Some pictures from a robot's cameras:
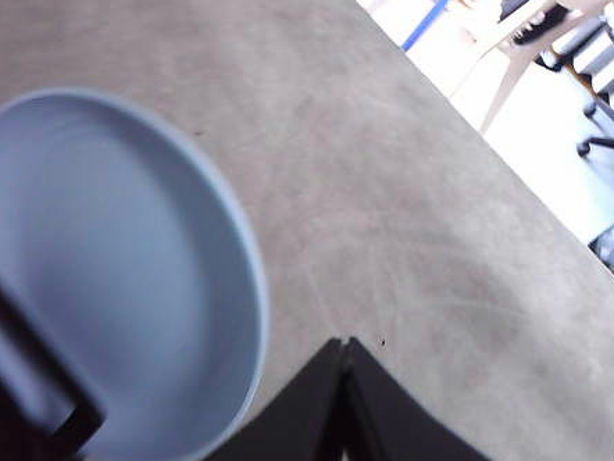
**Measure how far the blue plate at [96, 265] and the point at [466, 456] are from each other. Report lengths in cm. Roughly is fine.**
Roughly 30 centimetres

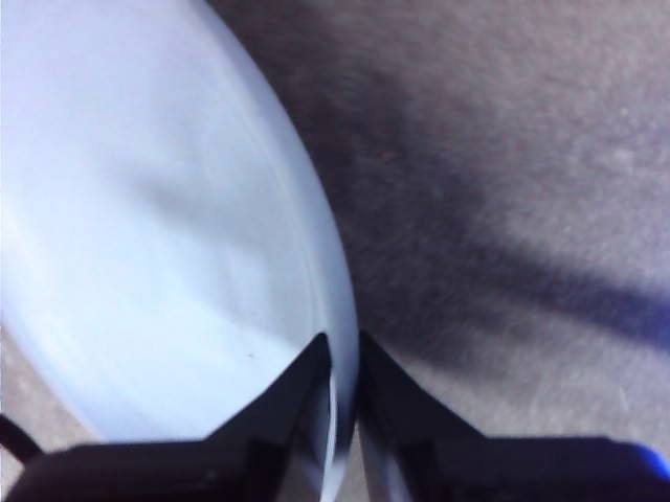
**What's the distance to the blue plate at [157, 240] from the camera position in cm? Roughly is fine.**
Roughly 17 centimetres

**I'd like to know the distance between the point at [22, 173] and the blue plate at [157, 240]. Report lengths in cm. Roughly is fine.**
Roughly 7 centimetres

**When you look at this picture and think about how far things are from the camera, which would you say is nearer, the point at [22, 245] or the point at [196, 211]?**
The point at [196, 211]

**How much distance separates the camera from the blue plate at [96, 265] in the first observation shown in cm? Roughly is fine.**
Roughly 35 centimetres

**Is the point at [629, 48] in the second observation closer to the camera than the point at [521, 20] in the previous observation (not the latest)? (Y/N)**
Y

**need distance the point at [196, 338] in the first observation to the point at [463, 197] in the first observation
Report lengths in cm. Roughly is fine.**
Roughly 45 centimetres

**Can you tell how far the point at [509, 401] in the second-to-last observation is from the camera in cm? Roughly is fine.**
Roughly 57 centimetres

